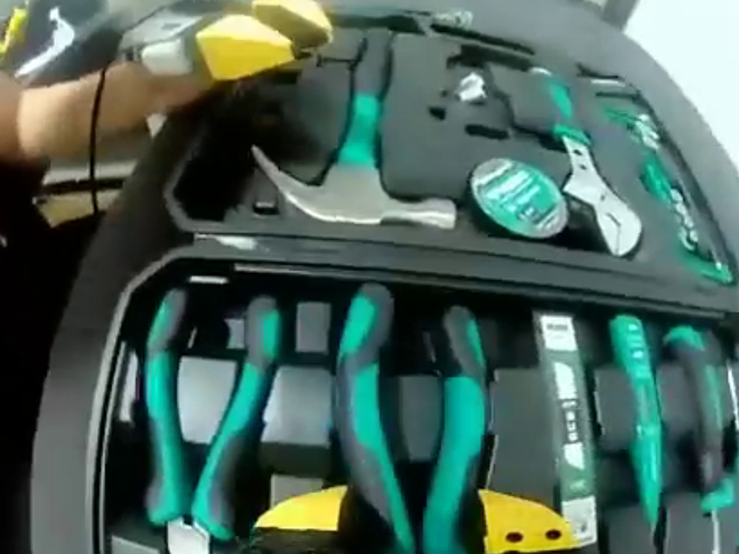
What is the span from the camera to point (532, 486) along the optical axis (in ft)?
0.384

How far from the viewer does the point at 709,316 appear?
0.161 meters

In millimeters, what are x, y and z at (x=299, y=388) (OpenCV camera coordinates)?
(-26, 40, 132)

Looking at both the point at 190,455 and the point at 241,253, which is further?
the point at 241,253

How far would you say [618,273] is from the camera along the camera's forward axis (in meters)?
0.166

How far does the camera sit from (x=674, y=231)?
0.635 feet

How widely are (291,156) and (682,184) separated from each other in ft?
0.951

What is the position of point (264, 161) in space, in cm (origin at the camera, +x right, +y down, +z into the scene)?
(-5.3, -5.8, 18.1)

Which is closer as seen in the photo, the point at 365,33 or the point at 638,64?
the point at 365,33

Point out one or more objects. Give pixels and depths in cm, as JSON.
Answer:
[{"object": "silver hammer", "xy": [342, 184], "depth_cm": 18.1}, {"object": "green tape measure", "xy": [517, 197], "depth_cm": 18.3}, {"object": "black foam toolbox tray", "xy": [304, 394], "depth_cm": 13.2}]

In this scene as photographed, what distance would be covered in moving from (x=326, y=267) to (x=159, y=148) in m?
0.177

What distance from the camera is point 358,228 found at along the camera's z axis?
0.164m

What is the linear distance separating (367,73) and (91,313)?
228 mm

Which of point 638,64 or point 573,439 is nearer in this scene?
point 573,439

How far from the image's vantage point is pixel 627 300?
160 millimetres

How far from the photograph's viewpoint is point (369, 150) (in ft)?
0.642

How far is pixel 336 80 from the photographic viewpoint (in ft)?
0.766

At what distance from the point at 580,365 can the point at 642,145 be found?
0.219 meters
